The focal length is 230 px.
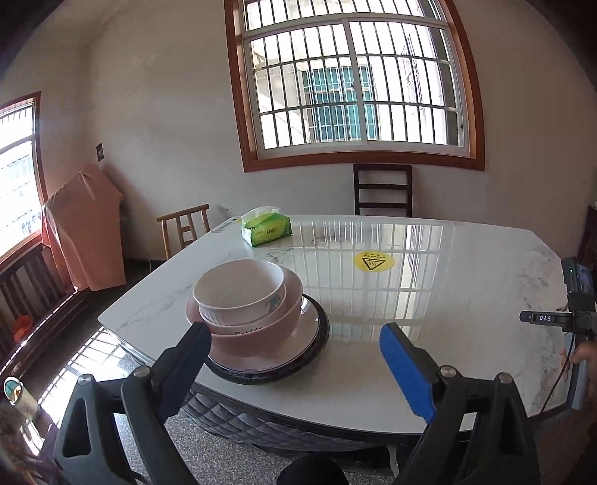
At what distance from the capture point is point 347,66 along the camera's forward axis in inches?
41.81

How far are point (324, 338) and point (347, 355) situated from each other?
0.044 meters

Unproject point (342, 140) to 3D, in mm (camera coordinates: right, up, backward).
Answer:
(311, 763, -1327)

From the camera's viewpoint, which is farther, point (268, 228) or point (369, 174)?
point (369, 174)

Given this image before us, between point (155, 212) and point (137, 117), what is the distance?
0.918m

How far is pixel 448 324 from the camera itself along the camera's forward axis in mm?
297

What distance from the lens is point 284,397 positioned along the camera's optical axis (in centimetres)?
24.3

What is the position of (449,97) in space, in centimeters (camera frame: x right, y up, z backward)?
(100.7, 104.6, -95.4)

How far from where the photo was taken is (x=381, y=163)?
1144 mm

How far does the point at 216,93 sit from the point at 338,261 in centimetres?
141.8

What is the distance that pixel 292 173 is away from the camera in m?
1.322

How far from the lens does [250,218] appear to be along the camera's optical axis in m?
0.653

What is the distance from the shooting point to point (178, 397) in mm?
69

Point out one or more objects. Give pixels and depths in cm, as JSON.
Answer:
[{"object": "green tissue pack", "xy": [266, 230], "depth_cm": 64.5}, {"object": "white marble table", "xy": [466, 299], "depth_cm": 33.4}, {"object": "dark plate", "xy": [321, 336], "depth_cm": 28.4}, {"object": "yellow sticker", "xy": [374, 262], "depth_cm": 49.9}]

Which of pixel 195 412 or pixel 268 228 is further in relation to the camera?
pixel 268 228

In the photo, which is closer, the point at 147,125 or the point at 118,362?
the point at 118,362

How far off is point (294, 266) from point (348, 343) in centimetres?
25.5

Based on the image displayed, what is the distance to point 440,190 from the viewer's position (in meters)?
1.103
